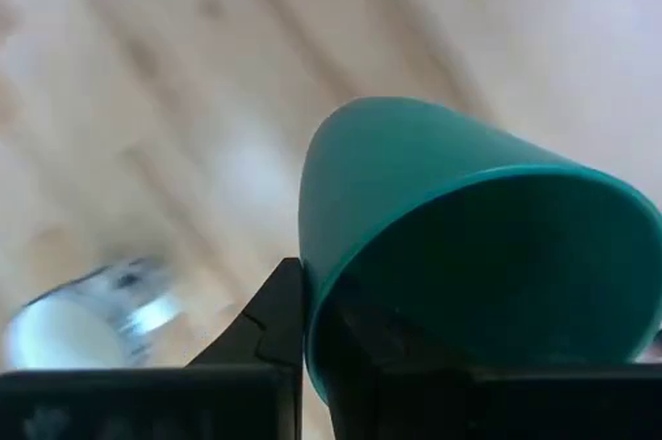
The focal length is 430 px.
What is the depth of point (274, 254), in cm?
35.1
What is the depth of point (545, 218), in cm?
12.0
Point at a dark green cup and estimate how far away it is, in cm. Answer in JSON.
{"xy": [488, 237], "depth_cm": 13.9}
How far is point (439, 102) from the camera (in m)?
0.313
